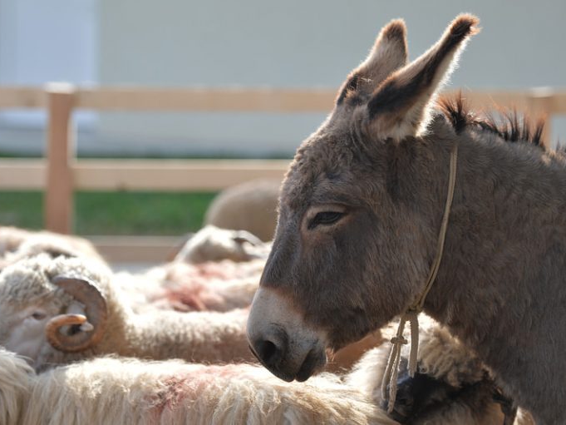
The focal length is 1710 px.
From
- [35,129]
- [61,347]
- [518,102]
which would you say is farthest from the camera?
[35,129]

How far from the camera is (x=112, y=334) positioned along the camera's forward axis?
28.0 ft

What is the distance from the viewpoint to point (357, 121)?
237 inches

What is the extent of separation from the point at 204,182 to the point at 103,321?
8.48 meters

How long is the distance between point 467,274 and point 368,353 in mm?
1640

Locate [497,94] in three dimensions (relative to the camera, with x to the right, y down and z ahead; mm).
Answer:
(2027, -1116, 16160)

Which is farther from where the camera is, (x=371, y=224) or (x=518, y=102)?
(x=518, y=102)

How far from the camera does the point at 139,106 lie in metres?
16.7

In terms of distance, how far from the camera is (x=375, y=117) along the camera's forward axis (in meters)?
5.83

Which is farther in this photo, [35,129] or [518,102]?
[35,129]

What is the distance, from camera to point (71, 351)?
8.10 m

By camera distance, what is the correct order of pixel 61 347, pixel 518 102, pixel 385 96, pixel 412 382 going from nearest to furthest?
pixel 385 96
pixel 412 382
pixel 61 347
pixel 518 102

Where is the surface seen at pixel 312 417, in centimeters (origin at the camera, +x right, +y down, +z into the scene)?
(11, 75, 623)

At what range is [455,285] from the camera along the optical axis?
5985 millimetres

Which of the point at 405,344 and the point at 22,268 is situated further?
the point at 22,268

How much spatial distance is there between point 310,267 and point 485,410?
1298mm

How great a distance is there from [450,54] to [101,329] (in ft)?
10.7

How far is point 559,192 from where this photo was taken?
597 centimetres

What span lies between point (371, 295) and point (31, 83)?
41.1 metres

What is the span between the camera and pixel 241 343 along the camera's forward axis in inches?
340

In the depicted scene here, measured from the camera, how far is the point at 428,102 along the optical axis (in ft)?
18.8

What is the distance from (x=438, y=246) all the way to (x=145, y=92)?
36.2 ft

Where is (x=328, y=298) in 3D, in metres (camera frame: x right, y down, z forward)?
(0.16, 0.30, 5.91)
